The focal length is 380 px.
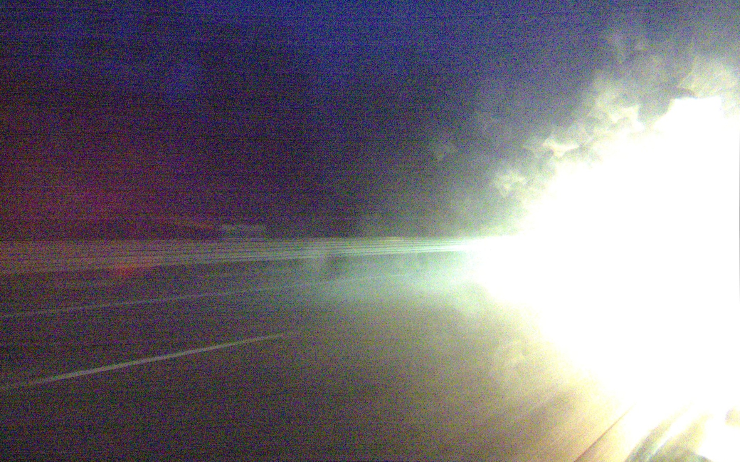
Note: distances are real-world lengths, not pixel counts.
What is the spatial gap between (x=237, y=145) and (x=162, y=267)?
54.2 feet

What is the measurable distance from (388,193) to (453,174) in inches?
378

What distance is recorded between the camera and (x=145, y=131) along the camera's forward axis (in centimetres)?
1992

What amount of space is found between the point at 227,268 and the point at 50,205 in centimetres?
894

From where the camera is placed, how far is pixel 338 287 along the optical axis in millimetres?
9488

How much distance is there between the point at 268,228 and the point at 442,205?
14.6 meters

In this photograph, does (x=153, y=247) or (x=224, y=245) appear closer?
(x=153, y=247)

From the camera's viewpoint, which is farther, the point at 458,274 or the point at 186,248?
the point at 458,274

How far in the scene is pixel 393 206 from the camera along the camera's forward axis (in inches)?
1202

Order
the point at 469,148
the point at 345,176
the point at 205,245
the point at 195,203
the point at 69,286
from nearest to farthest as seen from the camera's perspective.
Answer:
the point at 69,286 → the point at 205,245 → the point at 195,203 → the point at 345,176 → the point at 469,148

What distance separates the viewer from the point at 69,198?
52.1ft

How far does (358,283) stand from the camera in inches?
402

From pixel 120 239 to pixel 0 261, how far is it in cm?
238

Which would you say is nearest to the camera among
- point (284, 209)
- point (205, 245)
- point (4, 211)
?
point (205, 245)

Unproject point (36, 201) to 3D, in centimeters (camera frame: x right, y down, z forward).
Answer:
(-1372, -100, 1597)

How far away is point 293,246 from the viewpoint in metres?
13.6

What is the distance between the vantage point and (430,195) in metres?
30.0

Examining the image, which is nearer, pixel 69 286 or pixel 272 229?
pixel 69 286

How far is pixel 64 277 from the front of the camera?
958 cm

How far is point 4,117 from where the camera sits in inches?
592

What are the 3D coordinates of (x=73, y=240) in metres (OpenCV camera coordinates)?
(-7.34, 0.32, 9.63)

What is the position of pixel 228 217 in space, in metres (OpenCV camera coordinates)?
(-6.94, -0.45, 19.47)

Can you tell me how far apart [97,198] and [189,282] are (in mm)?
8844
